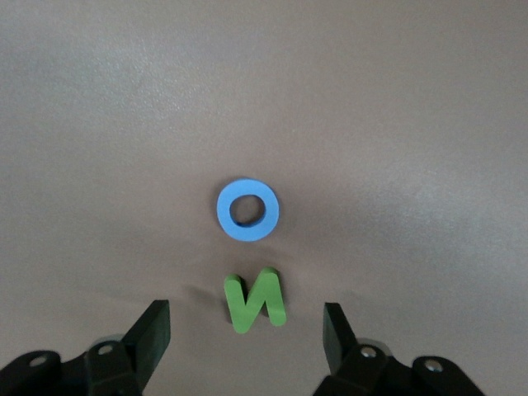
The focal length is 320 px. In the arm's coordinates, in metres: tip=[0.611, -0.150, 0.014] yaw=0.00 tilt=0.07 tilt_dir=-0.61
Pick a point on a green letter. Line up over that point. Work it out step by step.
Green letter: at (265, 292)
Spot straight below the gripper: (246, 311)
Offset right in the picture ≈ 0.010 m
Offset up in the picture ≈ 0.011 m
Picture right, in the arm's axes = (cos(yaw), sin(yaw)) = (cos(0.00), sin(0.00)) = (1.000, 0.000)
Picture up, in the arm's axes = (-sin(yaw), cos(yaw)) = (0.000, 1.000)
Move = offset right · picture right + offset up · picture up = 0.010 · (1.000, 0.000) + 0.011 · (0.000, 1.000) = (0.010, 0.011) m
New position = tip + move = (0.611, -0.150) + (0.010, 0.011) = (0.621, -0.139) m
Length of the move = √(0.010² + 0.011²) = 0.015 m
Lined up already (within 0.02 m)? 0.015 < 0.02, so yes
